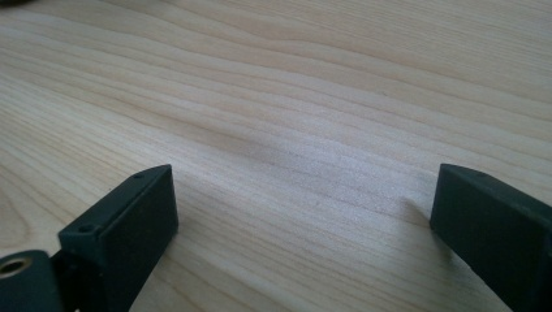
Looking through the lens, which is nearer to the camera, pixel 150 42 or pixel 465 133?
pixel 465 133

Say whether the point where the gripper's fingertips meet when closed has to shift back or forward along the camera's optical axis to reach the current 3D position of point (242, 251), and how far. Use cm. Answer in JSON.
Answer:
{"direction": "back", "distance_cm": 1.8}

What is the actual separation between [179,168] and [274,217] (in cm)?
4.1

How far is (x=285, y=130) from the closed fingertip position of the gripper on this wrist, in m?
0.018

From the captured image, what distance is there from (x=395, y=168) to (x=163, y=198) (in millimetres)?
82

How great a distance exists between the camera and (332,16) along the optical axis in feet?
0.490

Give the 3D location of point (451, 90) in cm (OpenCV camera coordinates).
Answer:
(7.8, -2.9, 12.5)

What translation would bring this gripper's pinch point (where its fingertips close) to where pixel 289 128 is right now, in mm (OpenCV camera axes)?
(-3, -18, 4)

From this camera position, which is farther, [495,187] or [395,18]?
[395,18]

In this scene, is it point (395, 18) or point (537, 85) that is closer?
point (537, 85)

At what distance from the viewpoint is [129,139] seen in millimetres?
115

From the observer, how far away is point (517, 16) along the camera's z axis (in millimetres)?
148

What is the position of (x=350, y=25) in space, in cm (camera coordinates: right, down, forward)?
(3.9, -6.8, 14.6)

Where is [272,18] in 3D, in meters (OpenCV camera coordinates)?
(-0.001, -0.073, 0.149)

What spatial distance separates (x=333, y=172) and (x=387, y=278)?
0.130 feet

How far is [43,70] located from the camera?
0.436 feet

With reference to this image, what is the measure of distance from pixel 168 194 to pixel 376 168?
75mm

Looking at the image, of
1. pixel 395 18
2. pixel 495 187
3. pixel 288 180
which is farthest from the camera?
pixel 395 18

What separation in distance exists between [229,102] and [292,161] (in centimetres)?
3.9

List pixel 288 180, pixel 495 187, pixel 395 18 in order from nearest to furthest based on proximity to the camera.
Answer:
pixel 495 187 < pixel 288 180 < pixel 395 18

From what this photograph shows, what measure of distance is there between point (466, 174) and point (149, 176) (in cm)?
8.3

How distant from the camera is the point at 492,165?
0.108 metres

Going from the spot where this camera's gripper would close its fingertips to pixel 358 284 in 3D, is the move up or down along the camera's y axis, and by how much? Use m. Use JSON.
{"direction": "down", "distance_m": 0.034}

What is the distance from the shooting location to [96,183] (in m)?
0.106

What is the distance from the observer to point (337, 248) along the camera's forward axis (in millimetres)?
94

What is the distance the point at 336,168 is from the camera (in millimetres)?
108

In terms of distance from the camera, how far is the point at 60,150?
11.3cm
